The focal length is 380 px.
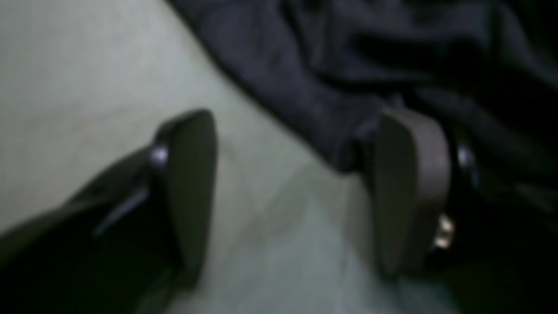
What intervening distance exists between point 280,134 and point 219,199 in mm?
27

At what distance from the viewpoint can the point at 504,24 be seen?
116 millimetres

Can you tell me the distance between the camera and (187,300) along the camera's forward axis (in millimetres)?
105

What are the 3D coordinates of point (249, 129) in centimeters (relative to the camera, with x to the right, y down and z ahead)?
(-0.9, -0.9, 11.7)

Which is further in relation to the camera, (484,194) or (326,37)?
(326,37)

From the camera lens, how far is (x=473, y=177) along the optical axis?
0.247 feet

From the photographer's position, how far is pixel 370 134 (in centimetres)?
11.8

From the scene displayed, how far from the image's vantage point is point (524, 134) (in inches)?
4.88

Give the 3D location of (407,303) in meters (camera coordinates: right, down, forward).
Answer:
(0.040, 0.045, 0.115)

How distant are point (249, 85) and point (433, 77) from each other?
61 millimetres

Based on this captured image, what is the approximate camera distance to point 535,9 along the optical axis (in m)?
0.117

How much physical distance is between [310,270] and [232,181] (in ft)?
0.115

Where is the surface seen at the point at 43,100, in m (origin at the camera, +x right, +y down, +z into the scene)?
(-0.063, -0.015, 0.106)

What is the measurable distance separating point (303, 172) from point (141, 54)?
59mm

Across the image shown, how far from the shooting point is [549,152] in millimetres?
123

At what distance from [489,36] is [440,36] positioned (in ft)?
0.053

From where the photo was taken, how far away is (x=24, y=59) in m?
0.107

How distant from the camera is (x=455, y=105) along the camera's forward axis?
123mm

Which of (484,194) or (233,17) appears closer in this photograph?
(484,194)

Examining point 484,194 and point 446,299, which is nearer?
point 484,194

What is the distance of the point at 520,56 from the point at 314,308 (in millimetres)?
100
